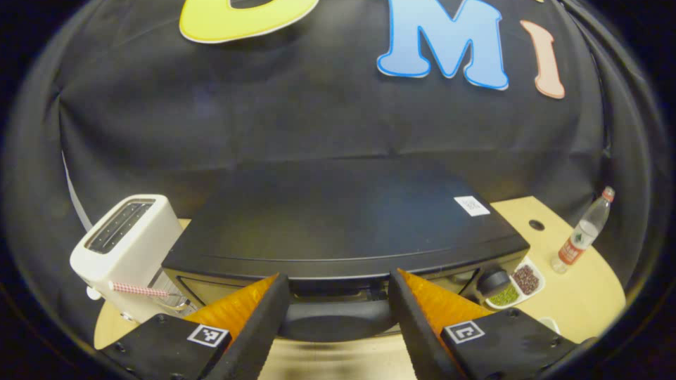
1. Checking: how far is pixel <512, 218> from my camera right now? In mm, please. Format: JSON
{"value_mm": 471}
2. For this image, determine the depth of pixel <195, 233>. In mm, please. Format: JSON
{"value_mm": 183}
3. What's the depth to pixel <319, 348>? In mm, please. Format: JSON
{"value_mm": 243}
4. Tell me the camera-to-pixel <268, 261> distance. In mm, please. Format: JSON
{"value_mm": 159}
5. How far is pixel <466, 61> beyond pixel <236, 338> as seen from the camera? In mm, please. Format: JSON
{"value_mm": 291}
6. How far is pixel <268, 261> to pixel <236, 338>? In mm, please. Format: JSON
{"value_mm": 91}
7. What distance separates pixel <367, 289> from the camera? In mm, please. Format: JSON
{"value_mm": 152}
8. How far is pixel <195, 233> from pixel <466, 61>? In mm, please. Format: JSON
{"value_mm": 589}
